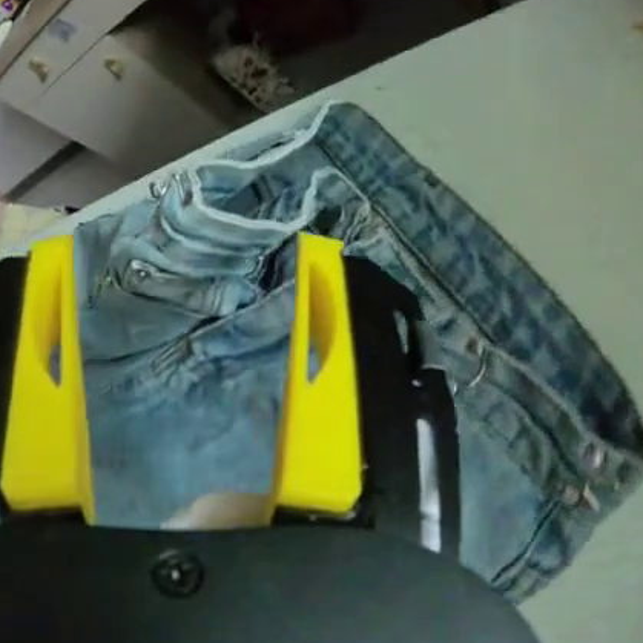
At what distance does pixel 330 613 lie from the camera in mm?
50

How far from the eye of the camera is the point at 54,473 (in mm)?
57

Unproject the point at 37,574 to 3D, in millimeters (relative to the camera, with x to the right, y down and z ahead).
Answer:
(-32, 34, 42)

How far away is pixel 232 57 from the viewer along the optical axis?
3.626ft

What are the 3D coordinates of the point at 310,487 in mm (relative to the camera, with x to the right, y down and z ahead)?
(-1, 26, 68)

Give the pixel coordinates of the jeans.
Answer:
[430,286]

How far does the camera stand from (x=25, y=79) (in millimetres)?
799

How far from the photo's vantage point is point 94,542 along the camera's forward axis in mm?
48

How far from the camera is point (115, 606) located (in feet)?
0.141

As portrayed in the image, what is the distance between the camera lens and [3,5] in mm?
753

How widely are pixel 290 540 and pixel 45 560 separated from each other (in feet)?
0.104

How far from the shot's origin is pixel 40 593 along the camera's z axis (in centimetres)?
4.1
